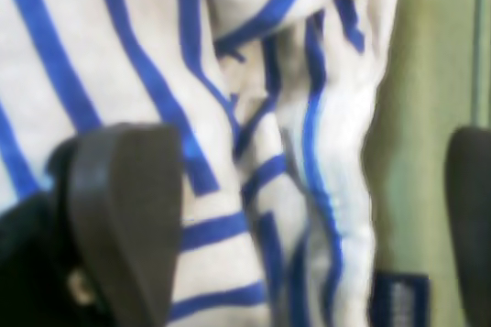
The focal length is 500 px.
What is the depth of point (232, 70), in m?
0.146
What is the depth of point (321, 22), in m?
0.148
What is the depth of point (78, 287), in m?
0.076
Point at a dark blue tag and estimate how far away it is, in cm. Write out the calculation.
Position in the image: (398, 322)
Opposite edges: (371, 323), (429, 323)
Apparent size = 429 - 371 = 58 px
Real size: about 1.8 cm
Depth = focal length * real size / apparent size = 500 * 1.8 / 58 = 15.5 cm
